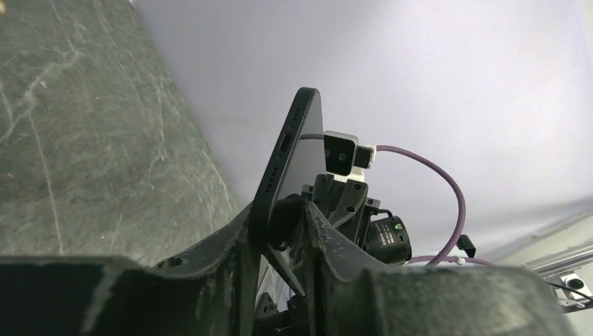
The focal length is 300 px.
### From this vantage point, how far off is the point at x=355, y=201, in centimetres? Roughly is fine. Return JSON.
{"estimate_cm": 28}

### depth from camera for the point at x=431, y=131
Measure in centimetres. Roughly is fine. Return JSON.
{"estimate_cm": 72}

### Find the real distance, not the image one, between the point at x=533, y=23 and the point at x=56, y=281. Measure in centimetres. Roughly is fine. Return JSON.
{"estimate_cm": 88}

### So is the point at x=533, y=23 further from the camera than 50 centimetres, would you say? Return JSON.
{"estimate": true}

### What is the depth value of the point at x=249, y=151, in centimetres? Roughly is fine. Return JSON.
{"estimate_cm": 77}

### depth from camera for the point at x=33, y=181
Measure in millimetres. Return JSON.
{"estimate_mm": 307}

